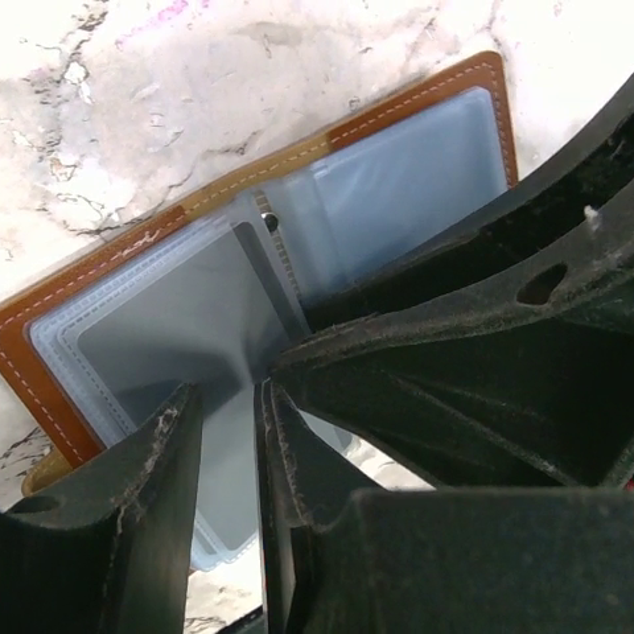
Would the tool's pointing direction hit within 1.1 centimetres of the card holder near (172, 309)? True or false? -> false
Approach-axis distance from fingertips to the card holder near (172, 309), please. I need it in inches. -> 0.6
